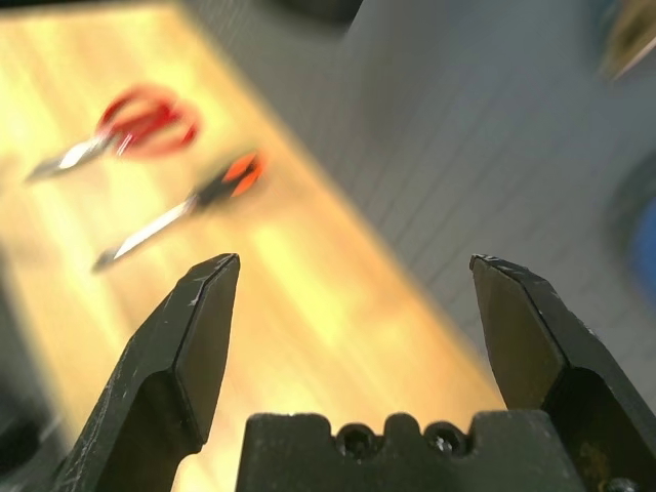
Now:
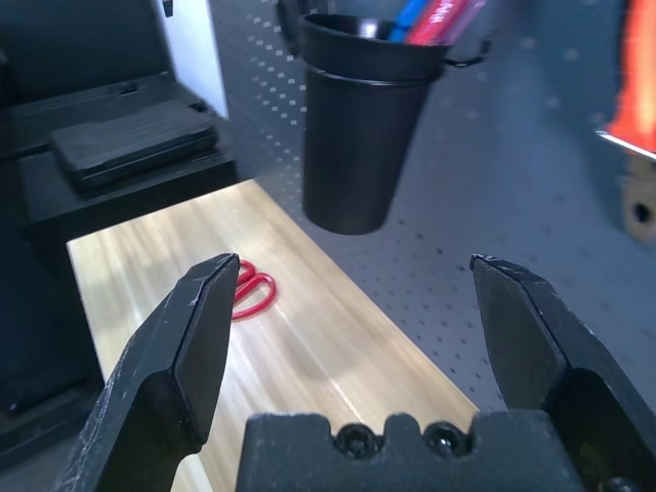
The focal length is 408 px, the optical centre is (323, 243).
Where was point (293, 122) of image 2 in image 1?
out of view
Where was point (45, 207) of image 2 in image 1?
out of view
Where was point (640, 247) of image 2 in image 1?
[604, 86]
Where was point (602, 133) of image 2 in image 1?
out of view
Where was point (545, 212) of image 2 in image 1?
[517, 45]
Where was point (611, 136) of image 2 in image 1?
out of view
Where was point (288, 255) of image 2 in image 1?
[211, 97]
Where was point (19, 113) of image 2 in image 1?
out of view
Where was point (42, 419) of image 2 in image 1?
out of view
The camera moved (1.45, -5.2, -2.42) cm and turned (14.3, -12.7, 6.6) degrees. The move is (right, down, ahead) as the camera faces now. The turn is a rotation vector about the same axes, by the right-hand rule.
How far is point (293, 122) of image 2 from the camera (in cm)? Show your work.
In image 1: out of view, so can't triangulate
Depth: about 48.4 cm
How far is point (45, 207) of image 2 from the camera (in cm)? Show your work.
In image 1: out of view, so can't triangulate
Depth: about 80.2 cm
